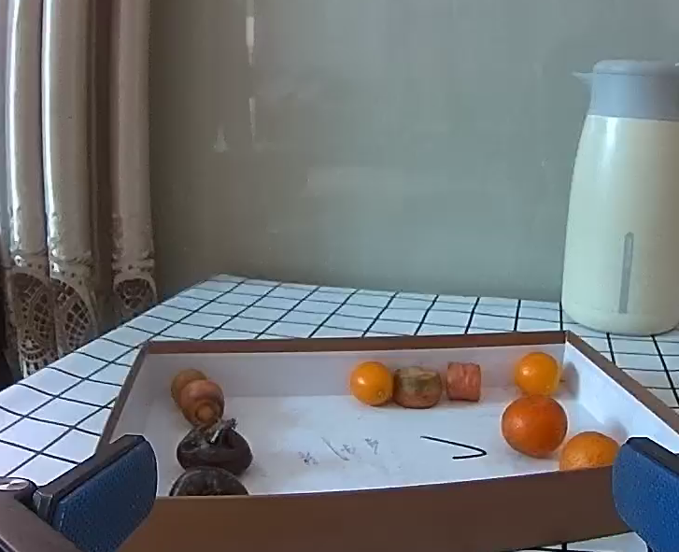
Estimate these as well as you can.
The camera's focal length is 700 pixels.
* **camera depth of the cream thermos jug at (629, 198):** 63 cm
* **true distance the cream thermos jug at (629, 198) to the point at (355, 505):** 46 cm
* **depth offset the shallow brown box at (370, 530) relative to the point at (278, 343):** -20 cm
